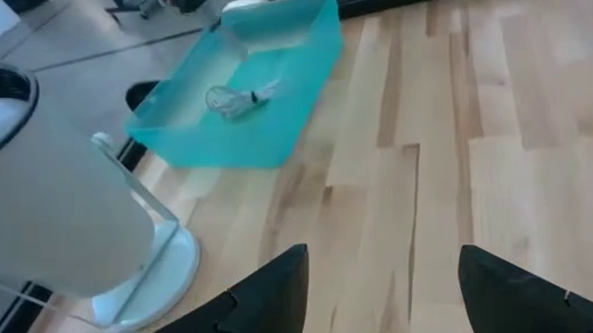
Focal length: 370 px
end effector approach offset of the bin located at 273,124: 10.5 inches
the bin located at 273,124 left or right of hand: left
